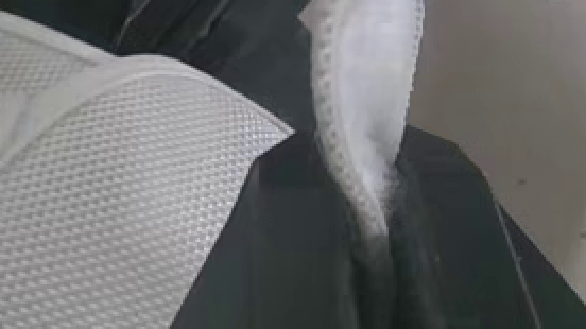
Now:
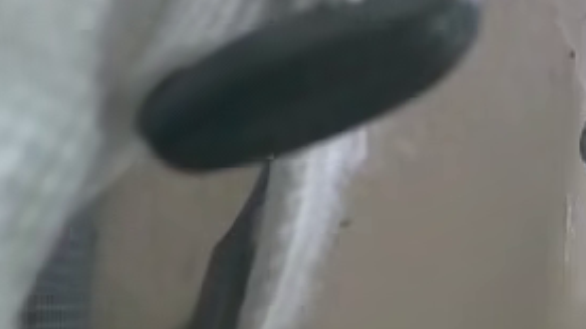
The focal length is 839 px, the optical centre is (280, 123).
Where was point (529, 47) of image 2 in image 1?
hidden
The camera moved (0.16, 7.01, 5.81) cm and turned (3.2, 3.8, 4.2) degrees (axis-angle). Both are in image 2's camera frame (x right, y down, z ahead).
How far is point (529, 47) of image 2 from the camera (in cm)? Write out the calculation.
Same point in image 1: hidden, so can't triangulate
Depth by eye ≈ 20.3 cm
